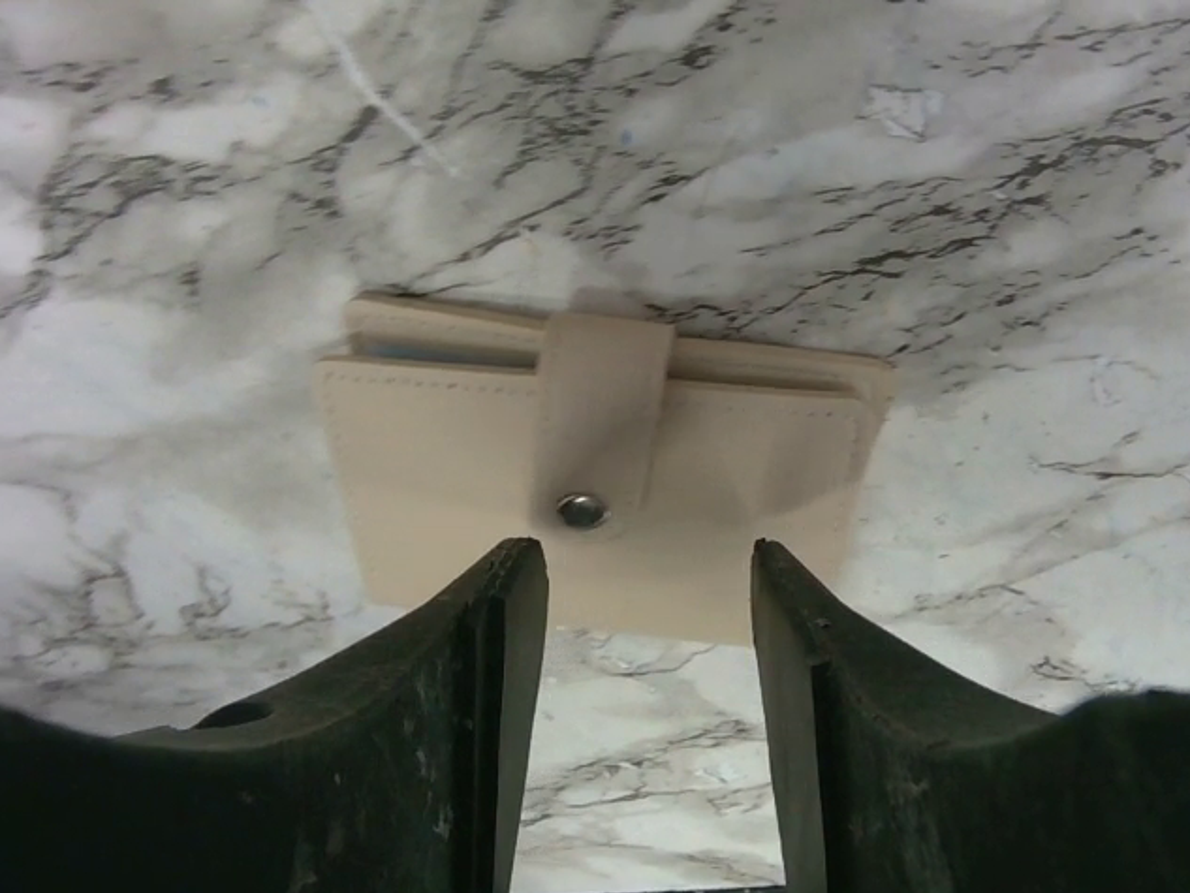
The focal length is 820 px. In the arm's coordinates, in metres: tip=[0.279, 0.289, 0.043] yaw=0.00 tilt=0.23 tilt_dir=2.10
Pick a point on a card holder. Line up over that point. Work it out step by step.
Card holder: pixel (717, 461)
Where the gripper would land: (659, 485)
Offset right in the image: about 0.011 m
Offset up in the image: about 0.005 m
Image right, in the arm's axes = (cos(yaw), sin(yaw)) = (cos(0.00), sin(0.00)) = (1.000, 0.000)
Image up, in the arm's axes = (-sin(yaw), cos(yaw)) = (0.000, 1.000)
Move = offset right * image right + offset up * image up = 0.011 * (1.000, 0.000) + 0.005 * (0.000, 1.000) = (0.011, 0.005) m
Goal = tip + move = (0.279, 0.289) + (0.011, 0.005) = (0.290, 0.294) m
Length of the move = sqrt(0.011^2 + 0.005^2) = 0.012 m
Lined up to begin with (within 0.02 m)? 0.012 < 0.02, so yes
